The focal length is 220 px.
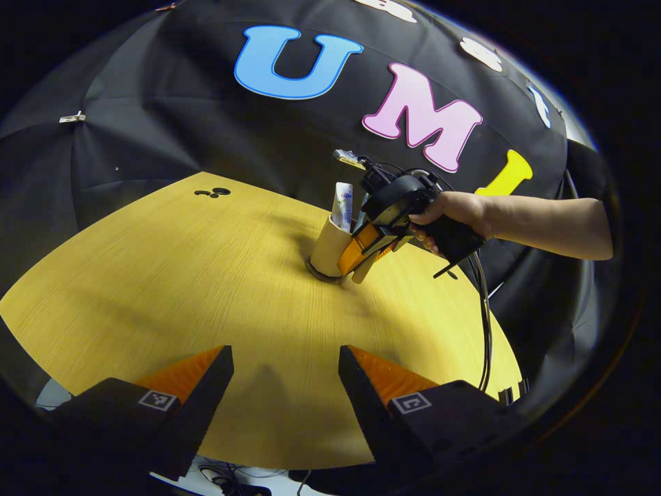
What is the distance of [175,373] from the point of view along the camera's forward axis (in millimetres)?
84

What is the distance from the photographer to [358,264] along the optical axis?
33.4cm

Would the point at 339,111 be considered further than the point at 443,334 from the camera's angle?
Yes

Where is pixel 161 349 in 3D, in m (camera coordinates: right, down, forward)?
(-0.158, 0.114, 0.145)

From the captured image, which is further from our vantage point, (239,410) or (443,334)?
(443,334)

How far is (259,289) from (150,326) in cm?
15.7

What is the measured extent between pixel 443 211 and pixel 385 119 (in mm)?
420

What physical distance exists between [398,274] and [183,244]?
1.514 feet

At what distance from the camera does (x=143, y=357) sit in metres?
0.126

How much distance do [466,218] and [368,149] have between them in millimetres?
433

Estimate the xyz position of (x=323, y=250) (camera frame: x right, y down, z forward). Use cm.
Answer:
(-1.1, 0.4, 35.2)

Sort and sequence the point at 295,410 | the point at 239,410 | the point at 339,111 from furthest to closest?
the point at 339,111 → the point at 295,410 → the point at 239,410

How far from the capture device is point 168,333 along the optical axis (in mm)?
163

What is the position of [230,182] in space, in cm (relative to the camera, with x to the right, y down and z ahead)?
(-28.5, -22.1, 57.1)

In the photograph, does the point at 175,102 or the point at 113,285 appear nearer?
the point at 113,285

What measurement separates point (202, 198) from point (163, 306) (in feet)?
1.109

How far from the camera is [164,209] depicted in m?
0.332

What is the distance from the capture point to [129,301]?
162 mm

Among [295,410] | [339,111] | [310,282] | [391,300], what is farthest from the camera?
[339,111]

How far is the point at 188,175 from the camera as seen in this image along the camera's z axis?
1.755 feet

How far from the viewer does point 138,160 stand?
1.302 feet

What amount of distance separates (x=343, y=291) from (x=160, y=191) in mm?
472

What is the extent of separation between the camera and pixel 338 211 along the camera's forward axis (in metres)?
0.327
